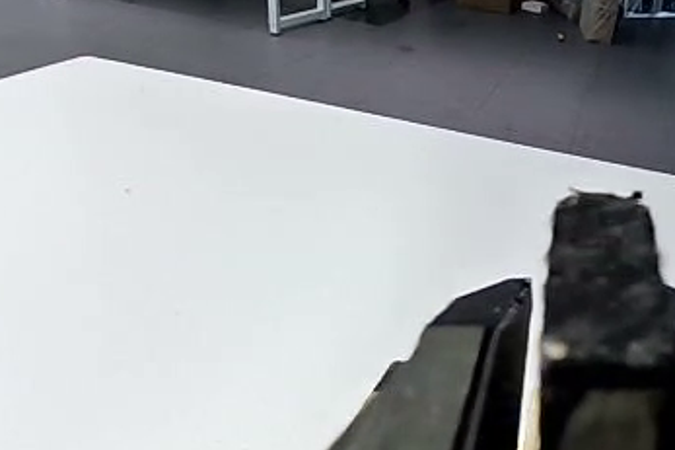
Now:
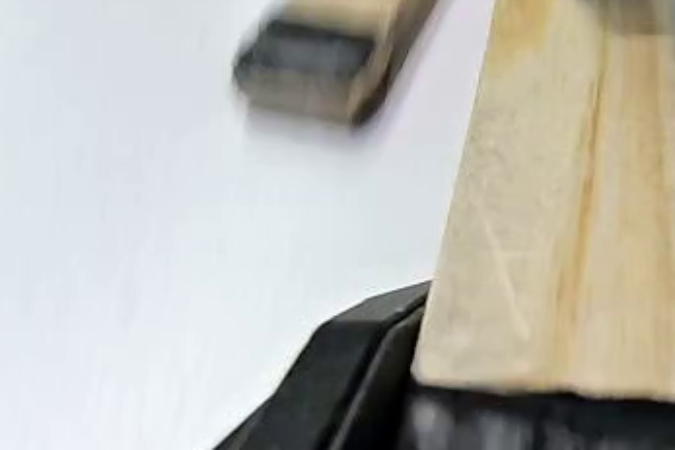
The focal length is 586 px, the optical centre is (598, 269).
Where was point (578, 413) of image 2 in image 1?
moved
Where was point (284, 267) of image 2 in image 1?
out of view
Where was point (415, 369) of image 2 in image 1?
moved
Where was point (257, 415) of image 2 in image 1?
on the gripper
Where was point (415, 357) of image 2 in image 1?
moved
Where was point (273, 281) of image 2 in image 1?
out of view
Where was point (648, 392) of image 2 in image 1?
moved
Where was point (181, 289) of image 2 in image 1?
out of view
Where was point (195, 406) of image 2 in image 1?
out of view
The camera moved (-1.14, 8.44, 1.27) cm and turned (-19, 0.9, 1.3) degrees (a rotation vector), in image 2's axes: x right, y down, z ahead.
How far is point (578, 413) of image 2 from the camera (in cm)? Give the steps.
In image 1: it moved, so can't triangulate
Depth ≈ 6.9 cm
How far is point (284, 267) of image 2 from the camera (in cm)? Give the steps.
In image 1: out of view, so can't triangulate
Depth ≈ 11.9 cm
